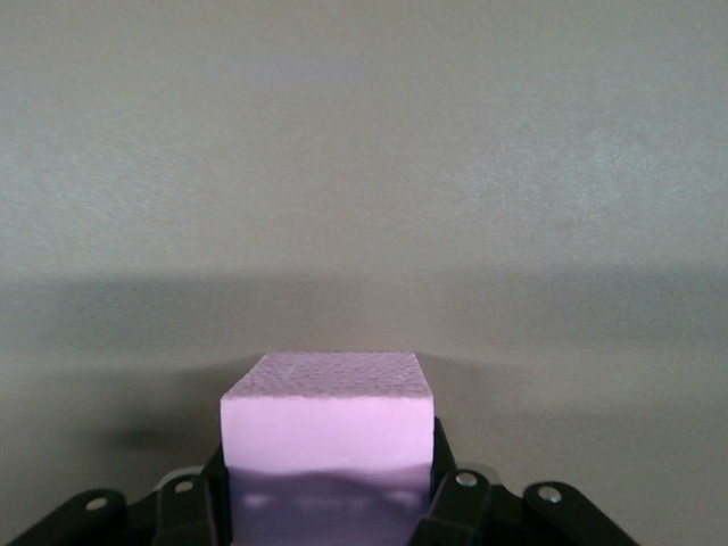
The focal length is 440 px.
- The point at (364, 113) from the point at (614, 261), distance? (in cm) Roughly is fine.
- roughly 12 centimetres
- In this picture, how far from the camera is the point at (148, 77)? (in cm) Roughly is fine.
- Its depth is about 17 centimetres.
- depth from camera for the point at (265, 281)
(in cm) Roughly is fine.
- About 18 centimetres from the camera.
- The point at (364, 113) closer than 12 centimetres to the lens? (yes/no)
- no
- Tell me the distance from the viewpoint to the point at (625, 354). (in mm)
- Maybe 177 millimetres.
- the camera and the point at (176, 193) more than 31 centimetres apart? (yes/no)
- no
